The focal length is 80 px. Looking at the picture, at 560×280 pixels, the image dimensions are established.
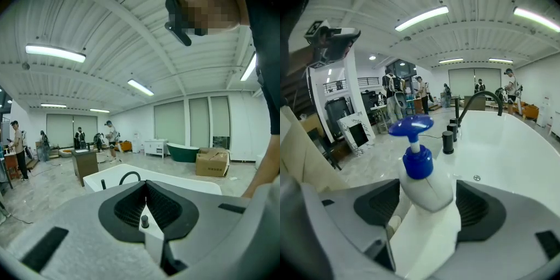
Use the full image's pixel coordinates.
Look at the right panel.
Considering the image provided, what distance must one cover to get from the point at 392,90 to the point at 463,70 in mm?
5364

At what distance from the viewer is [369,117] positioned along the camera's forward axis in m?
2.333

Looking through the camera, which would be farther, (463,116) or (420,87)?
(420,87)

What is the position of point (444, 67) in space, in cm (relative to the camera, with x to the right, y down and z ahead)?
(157.2, -498.8, 438.5)

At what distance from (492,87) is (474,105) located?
15.628ft

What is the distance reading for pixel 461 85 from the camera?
4.633 m

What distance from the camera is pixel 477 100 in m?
1.401

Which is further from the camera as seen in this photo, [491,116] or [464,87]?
[464,87]

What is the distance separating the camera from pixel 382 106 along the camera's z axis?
6.584 ft

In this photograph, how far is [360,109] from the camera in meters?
1.753

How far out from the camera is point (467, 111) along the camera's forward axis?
3.302 ft

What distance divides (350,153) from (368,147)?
54.5 cm

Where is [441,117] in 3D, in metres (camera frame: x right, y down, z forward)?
(0.809, -0.883, 3.063)

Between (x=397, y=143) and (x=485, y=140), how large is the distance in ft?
5.228

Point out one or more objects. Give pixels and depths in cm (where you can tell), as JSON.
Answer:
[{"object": "bottle", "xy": [425, 188]}, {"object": "dark arched spout", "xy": [482, 92], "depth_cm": 34.6}]

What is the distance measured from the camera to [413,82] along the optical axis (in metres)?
6.178

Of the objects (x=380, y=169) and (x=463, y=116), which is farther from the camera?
(x=380, y=169)

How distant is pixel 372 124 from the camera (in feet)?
7.827
